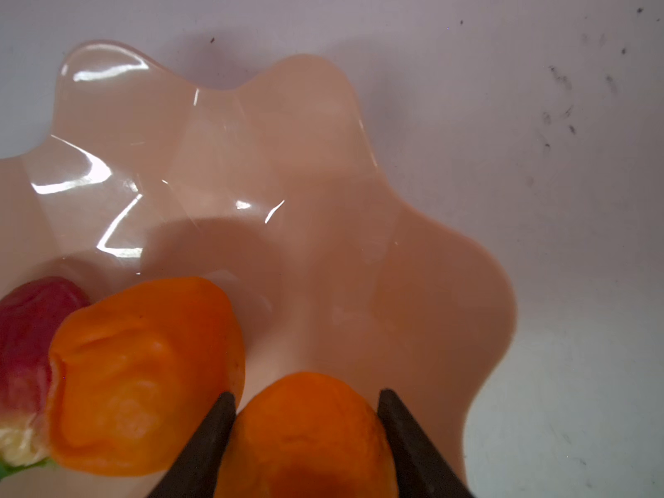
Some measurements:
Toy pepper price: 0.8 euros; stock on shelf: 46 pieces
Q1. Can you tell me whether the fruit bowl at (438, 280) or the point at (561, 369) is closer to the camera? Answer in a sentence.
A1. When the fruit bowl at (438, 280) and the point at (561, 369) are compared by distance to the camera, the closer is the fruit bowl at (438, 280).

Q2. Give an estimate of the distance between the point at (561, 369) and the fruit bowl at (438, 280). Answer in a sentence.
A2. The point at (561, 369) and the fruit bowl at (438, 280) are 10.6 centimeters apart.

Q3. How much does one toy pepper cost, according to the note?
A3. One toy pepper costs 0.8 euros.

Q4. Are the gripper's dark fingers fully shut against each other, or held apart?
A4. Held apart, around an orange object

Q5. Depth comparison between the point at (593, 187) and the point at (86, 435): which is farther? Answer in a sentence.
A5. Out of the point at (593, 187) and the point at (86, 435), the one further from the camera is the point at (593, 187).

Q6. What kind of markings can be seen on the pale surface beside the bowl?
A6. There are a few small dark specks and smudges scattered on it.

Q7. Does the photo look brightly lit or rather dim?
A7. Rather dim, with some bright glare

